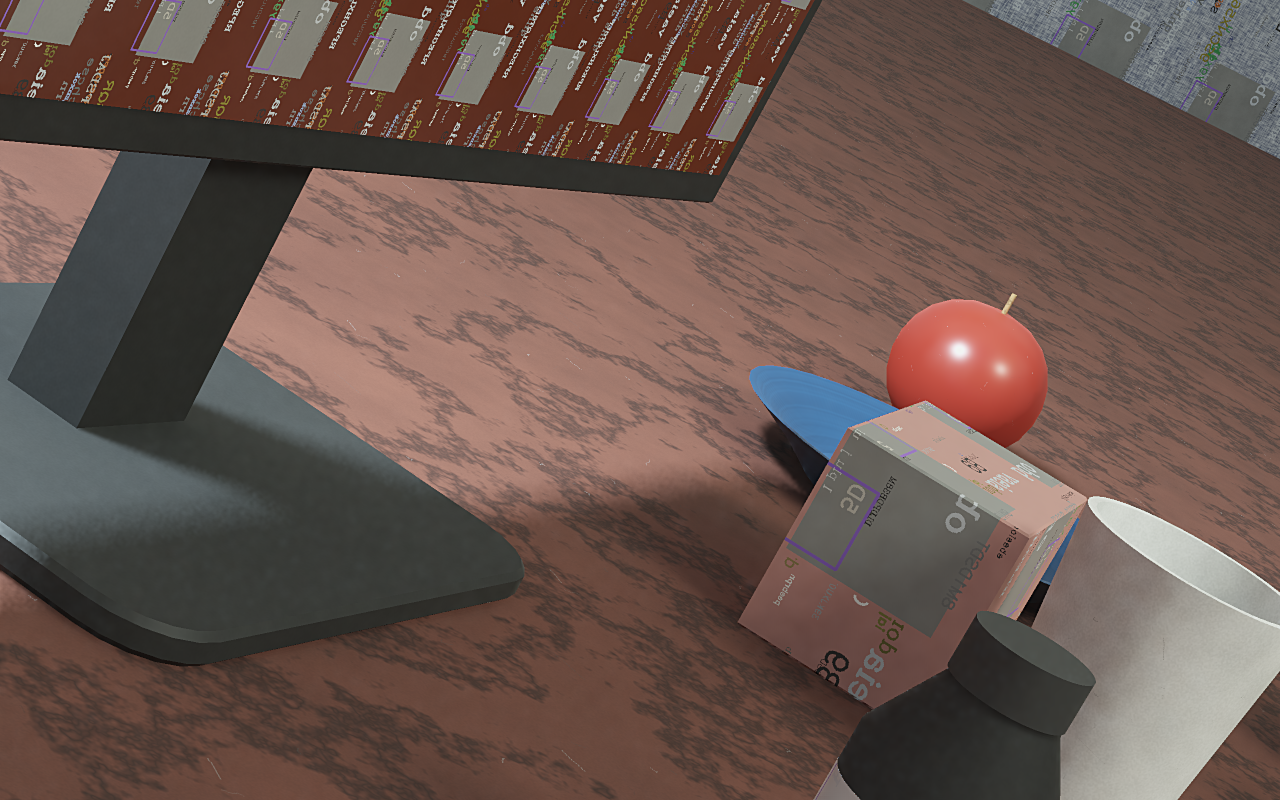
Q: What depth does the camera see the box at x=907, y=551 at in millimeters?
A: About 945 millimetres.
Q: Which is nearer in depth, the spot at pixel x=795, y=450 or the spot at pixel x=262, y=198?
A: The spot at pixel x=262, y=198.
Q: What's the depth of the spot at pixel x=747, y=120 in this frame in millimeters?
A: About 1060 millimetres.
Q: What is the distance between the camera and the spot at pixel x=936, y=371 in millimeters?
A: About 1358 millimetres.
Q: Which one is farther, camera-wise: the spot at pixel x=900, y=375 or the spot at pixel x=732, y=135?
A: The spot at pixel x=900, y=375.
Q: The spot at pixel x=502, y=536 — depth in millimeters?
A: About 888 millimetres.
